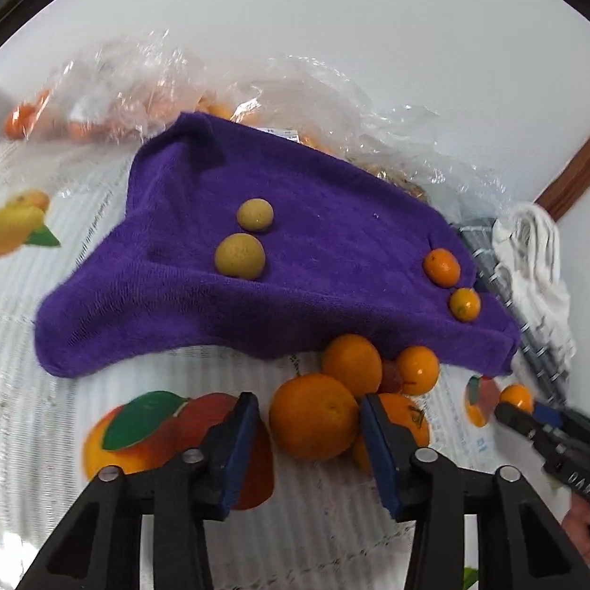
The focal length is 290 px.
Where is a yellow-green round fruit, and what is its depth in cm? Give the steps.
Location: (238, 257)
Opposite edges: (215, 252), (265, 259)
Apparent span = √((265 - 215)² + (259 - 252)²) = 50 px
Actual span ≈ 2.7 cm
Distance from the camera = focal length · actual span / apparent span = 290 · 2.7 / 50 = 15.7 cm
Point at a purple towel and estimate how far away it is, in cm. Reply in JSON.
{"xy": [346, 244], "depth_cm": 23.7}
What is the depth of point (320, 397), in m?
0.116
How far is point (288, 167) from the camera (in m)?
0.261
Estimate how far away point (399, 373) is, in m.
0.160
